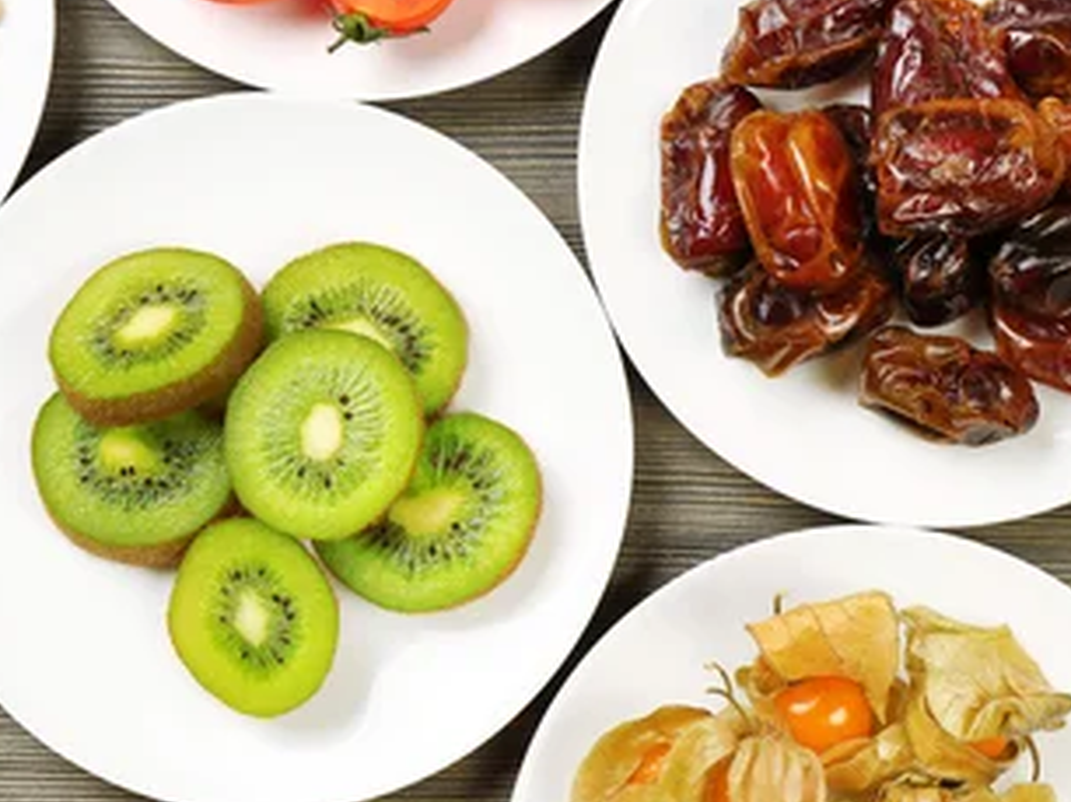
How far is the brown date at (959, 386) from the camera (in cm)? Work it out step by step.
Edges: (860, 372), (1039, 406)
True span ≈ 3.9 cm
Span in the image = √((1039 - 860)² + (406 - 372)²) = 182 px
Focal length ≈ 3610 px
Depth = focal length × true span / span in the image = 3610 × 3.9 / 182 = 77.4 cm
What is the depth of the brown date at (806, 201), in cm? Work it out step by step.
Edges: (786, 111), (809, 293)
True span ≈ 3.9 cm
Span in the image = √((809 - 786)² + (293 - 111)²) = 183 px
Depth = focal length × true span / span in the image = 3610 × 3.9 / 183 = 76.9 cm
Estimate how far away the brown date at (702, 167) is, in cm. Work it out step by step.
Edges: (712, 80), (699, 274)
True span ≈ 4.2 cm
Span in the image = √((712 - 699)² + (274 - 80)²) = 194 px
Depth = focal length × true span / span in the image = 3610 × 4.2 / 194 = 78.2 cm
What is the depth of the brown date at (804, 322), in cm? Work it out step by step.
Edges: (718, 313), (887, 313)
True span ≈ 3.7 cm
Span in the image = 887 - 718 = 169 px
Depth = focal length × true span / span in the image = 3610 × 3.7 / 169 = 79.0 cm
